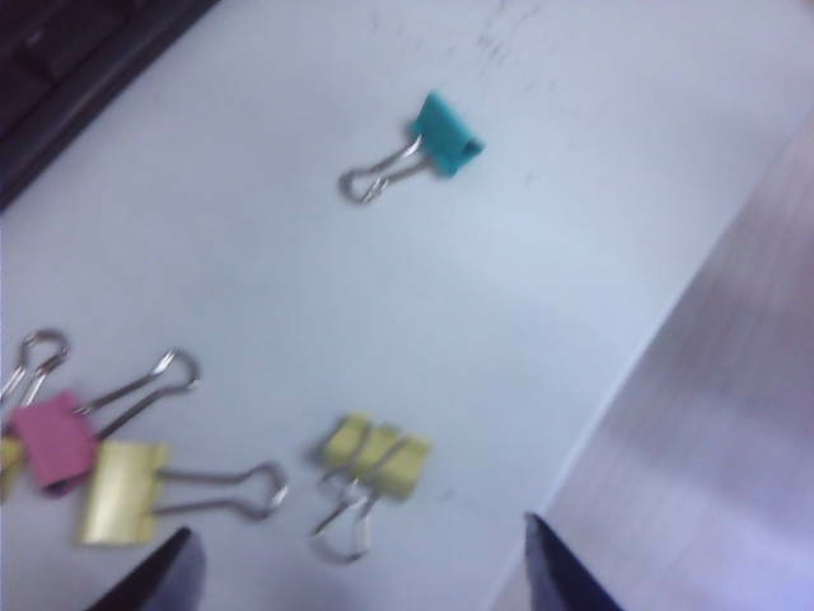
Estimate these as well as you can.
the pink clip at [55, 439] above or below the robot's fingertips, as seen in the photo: above
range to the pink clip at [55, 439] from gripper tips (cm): 10.6
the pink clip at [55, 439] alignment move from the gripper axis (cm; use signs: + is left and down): 8.8, 2.7
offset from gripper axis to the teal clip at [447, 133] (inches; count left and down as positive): -0.7, -1.4
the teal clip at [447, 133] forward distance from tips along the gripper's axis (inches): 5.4
